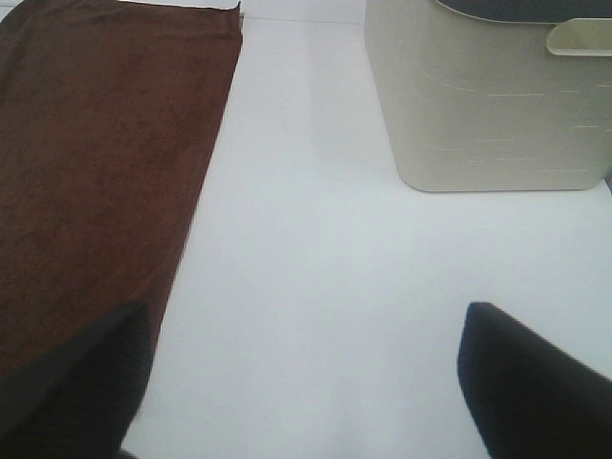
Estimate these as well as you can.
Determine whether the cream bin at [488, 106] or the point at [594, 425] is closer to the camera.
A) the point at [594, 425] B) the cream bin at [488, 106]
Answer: A
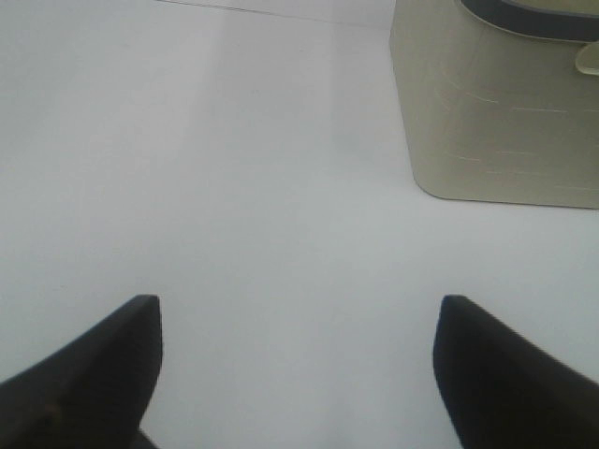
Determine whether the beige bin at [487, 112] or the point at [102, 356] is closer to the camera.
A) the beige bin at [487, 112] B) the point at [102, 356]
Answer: B
